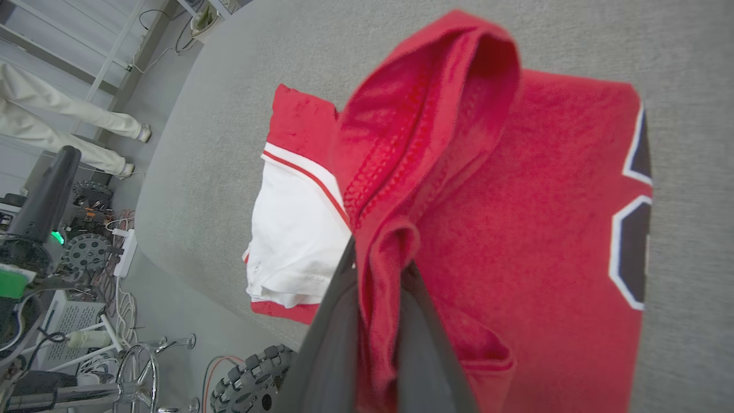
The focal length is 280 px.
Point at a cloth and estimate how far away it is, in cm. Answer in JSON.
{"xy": [516, 190], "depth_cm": 15.2}
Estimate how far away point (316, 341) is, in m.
0.063
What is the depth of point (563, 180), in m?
0.143
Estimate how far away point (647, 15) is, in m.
0.146
